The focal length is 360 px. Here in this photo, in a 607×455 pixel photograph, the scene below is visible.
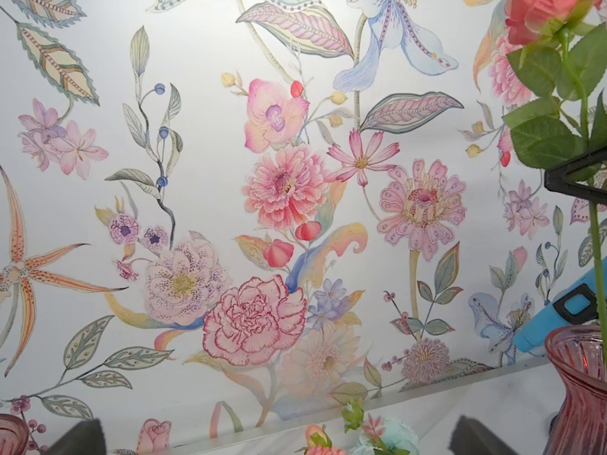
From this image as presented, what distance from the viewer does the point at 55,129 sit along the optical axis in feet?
1.336

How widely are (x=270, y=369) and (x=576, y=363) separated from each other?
37.5 cm

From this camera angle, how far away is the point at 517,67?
0.976 feet

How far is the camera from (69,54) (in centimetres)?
39.8

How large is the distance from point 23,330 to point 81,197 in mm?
183

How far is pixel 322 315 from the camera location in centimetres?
55.4

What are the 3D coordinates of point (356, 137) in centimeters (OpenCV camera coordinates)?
(7.3, -11.9, 51.7)

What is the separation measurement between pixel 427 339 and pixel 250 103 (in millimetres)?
458

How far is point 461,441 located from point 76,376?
531 millimetres

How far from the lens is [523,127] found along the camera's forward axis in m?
0.326

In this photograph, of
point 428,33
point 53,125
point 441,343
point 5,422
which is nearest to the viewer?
point 5,422

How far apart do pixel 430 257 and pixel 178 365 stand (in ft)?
1.370

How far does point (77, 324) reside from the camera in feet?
1.491

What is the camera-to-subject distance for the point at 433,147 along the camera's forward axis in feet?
1.821

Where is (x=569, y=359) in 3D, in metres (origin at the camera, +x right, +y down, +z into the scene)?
(0.232, 0.109, 0.330)

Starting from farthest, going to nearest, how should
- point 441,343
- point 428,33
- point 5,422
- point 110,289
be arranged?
point 441,343
point 428,33
point 110,289
point 5,422

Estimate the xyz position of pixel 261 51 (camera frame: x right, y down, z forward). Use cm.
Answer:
(-5.4, -20.7, 45.8)

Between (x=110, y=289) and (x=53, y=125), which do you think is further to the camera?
(x=110, y=289)

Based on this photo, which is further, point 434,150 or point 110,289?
point 434,150

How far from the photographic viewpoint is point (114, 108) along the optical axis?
42.1 cm

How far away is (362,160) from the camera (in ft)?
1.723

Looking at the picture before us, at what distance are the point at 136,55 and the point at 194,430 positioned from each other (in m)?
0.494

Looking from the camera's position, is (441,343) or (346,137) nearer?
(346,137)
